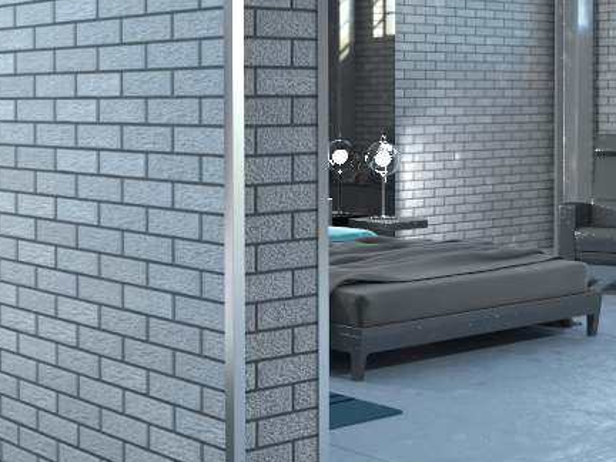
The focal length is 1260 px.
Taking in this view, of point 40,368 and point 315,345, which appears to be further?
point 40,368

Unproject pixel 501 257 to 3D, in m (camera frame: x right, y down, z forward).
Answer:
(1.10, 0.15, 7.37)

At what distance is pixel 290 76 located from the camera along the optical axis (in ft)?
10.2

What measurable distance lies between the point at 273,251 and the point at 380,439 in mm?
2220

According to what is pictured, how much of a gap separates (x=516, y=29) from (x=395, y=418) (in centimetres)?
588

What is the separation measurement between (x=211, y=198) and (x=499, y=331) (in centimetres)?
471

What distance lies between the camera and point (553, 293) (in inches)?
283

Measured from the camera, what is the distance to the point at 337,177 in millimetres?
9216

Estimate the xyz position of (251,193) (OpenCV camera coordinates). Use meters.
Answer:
(-0.14, -0.09, 3.07)

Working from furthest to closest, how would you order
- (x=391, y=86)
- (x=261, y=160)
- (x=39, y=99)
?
(x=391, y=86) → (x=39, y=99) → (x=261, y=160)

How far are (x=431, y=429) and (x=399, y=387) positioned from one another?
30.5 inches

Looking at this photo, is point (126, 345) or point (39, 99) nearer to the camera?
point (126, 345)

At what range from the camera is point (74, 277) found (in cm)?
361

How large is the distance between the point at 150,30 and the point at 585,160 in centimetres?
811

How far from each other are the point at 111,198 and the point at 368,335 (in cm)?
294

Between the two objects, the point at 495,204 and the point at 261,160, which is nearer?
the point at 261,160

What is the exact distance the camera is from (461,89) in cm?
1025

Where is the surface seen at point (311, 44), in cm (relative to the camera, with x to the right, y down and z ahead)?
(1, -47, 316)

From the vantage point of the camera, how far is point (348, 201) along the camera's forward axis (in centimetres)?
930

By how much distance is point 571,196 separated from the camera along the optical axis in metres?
11.0

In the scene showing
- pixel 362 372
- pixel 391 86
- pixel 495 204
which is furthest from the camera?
pixel 495 204

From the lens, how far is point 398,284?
652 cm

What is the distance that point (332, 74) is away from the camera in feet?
29.9
